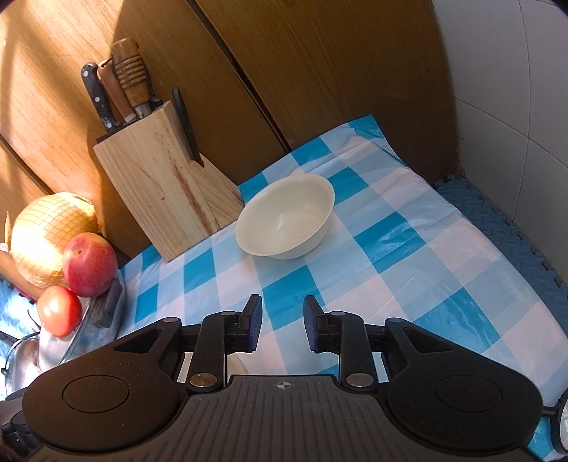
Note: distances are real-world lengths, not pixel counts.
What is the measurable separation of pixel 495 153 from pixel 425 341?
0.546 meters

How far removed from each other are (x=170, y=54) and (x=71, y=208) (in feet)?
0.870

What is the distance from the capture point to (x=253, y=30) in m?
0.279

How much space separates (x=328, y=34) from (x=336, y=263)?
13.08 inches

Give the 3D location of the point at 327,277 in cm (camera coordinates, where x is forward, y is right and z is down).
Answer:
(25.4, 4.2, 3.6)

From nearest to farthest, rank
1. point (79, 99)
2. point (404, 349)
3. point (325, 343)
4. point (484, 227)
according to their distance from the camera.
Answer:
point (404, 349) < point (325, 343) < point (79, 99) < point (484, 227)

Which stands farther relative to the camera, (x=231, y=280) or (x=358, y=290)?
(x=231, y=280)

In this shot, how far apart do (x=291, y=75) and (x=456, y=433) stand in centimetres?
41.6

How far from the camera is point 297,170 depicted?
39.4 centimetres

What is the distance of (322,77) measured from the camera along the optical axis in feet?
1.148

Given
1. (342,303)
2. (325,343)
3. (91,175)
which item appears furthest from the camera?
(91,175)

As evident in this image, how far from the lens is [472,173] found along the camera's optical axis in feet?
1.688

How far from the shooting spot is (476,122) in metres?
0.397

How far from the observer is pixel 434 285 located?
19.7 cm

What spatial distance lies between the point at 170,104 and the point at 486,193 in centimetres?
67.2

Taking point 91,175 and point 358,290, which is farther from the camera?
point 91,175

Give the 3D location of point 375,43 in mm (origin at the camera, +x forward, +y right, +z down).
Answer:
(322, 148, -317)

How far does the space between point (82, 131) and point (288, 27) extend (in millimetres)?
344

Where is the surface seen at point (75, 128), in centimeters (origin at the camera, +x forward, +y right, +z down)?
(28.7, -32.0, -17.2)

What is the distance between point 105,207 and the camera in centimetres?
39.0

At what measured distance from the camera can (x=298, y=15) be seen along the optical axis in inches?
10.82

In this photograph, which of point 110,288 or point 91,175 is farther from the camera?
point 91,175

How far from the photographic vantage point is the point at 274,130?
401mm
